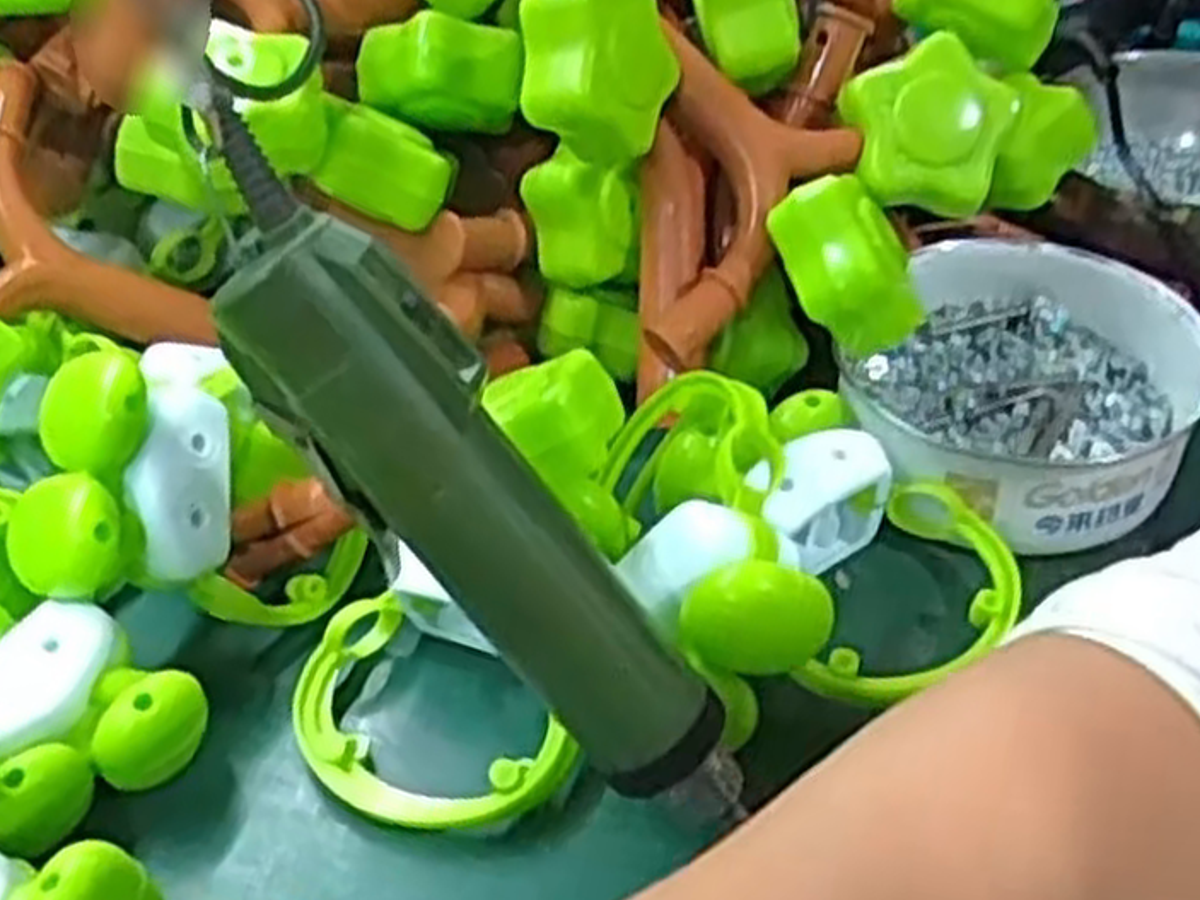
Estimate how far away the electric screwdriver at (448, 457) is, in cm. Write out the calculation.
Opposite edges: (226, 165), (738, 776)
Real span across the line of sight ≈ 22.0 cm
Apparent span = √((738 - 226)² + (776 - 165)²) = 797 px
Focal length ≈ 1340 px
Depth = focal length · real span / apparent span = 1340 · 22.0 / 797 = 37.0 cm
